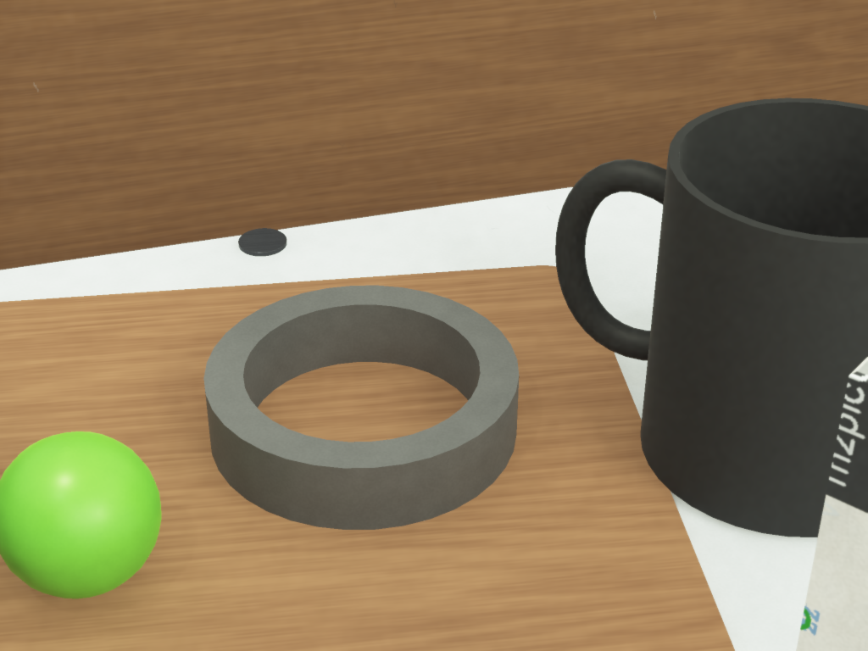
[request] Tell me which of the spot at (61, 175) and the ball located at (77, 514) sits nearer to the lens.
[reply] The ball located at (77, 514).
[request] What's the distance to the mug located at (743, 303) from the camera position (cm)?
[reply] Approx. 41.0 cm.
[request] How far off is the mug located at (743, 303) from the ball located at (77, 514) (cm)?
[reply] Approx. 19.0 cm.
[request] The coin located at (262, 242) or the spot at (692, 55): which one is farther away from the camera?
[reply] The spot at (692, 55).
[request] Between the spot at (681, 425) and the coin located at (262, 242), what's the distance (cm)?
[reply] Approx. 21.2 cm.
